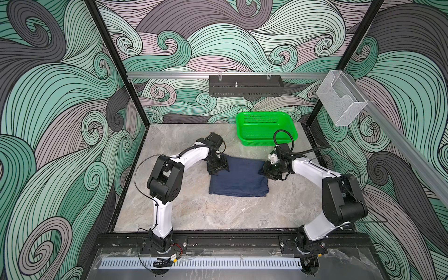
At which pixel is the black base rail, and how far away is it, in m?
(232, 243), 0.762 m
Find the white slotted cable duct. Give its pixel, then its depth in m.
(281, 263), 0.712 m
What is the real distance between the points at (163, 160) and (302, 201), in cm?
74.6
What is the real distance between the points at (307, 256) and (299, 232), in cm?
14.8
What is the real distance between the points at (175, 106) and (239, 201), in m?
0.748
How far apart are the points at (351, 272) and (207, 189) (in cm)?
70.0
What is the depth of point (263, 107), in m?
1.198
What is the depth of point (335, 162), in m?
1.011
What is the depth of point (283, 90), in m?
0.918
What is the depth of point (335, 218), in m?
0.465
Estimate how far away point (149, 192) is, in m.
0.908
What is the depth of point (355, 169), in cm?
86.7
